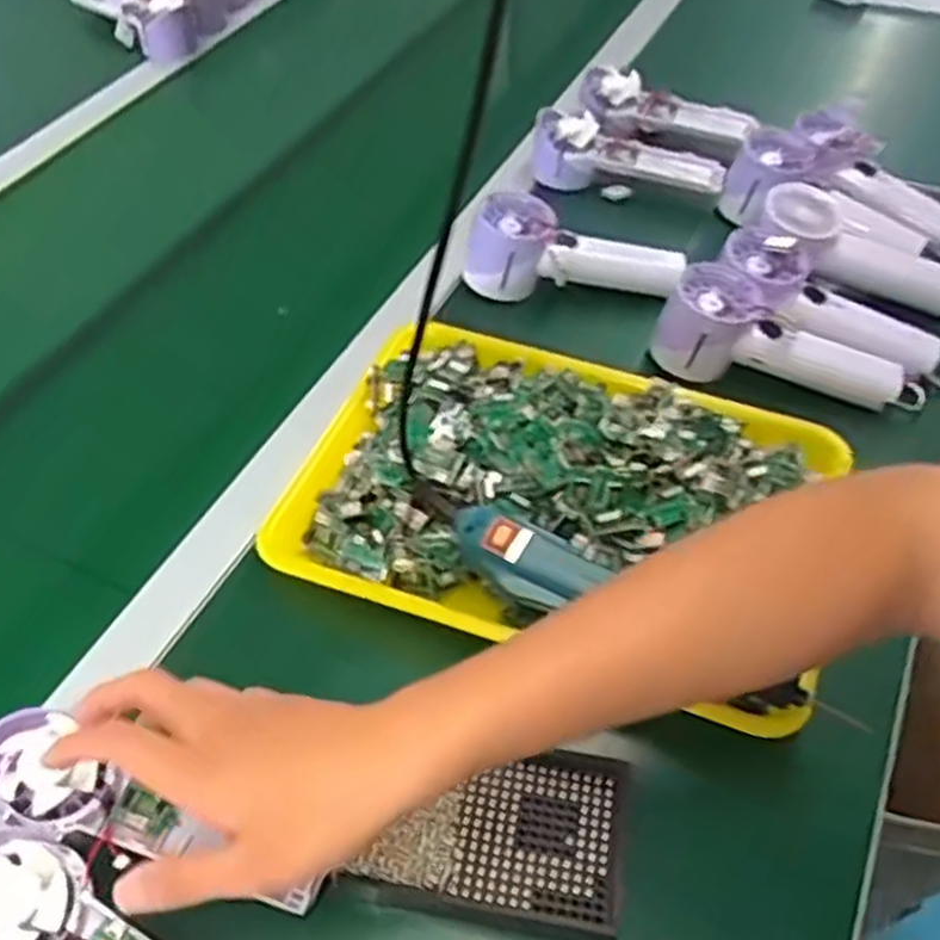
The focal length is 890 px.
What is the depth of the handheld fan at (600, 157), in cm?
82.8
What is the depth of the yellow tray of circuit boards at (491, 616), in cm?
57.0
